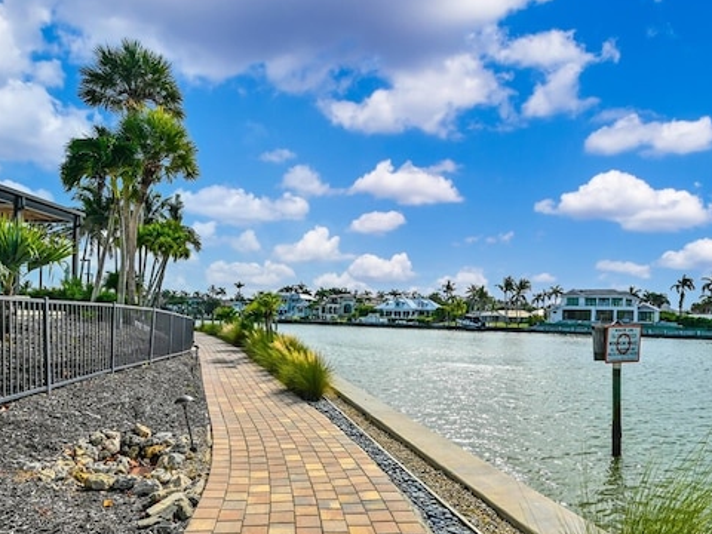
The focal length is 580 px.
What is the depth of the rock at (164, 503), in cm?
377.0
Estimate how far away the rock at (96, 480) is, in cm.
419.9
